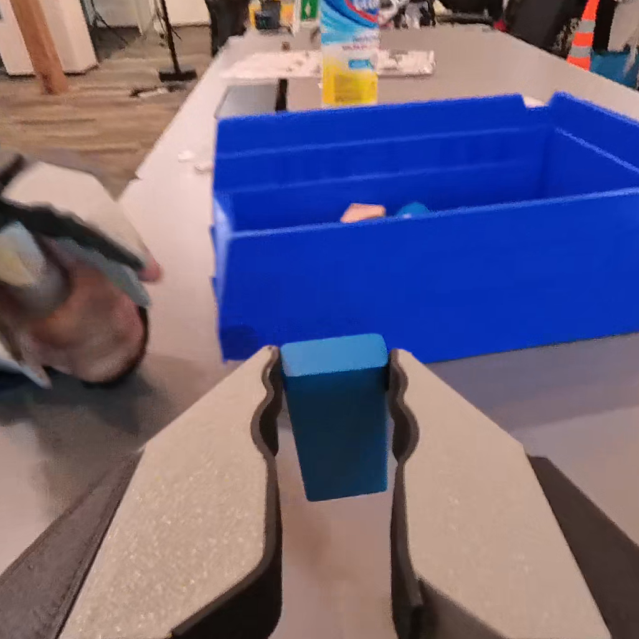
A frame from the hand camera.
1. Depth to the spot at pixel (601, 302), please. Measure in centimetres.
It's 30.5 cm away.
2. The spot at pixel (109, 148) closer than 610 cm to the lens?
yes
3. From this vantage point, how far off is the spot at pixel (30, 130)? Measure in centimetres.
Depth: 397.0 cm.
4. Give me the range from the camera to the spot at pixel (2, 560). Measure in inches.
That's 8.3 in.
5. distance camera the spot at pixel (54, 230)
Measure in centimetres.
The depth is 22.1 cm.
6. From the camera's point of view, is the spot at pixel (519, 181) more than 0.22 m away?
yes
